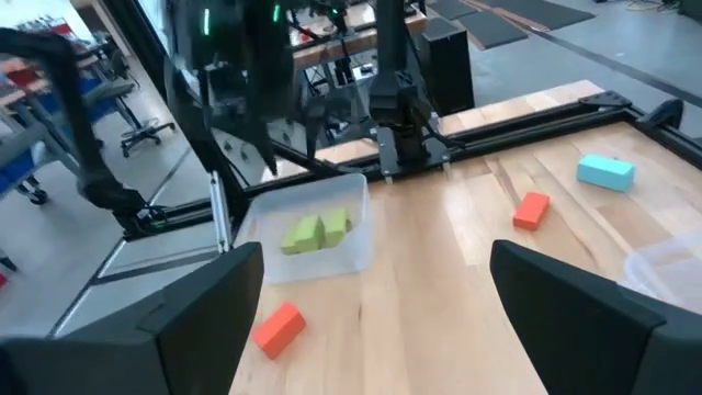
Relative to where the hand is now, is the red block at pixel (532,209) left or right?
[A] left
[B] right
B
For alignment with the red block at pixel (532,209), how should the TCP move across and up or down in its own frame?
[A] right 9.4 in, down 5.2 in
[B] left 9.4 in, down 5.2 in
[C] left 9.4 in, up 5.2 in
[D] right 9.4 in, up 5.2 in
A
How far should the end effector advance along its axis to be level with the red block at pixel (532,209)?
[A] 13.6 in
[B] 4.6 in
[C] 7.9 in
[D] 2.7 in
A
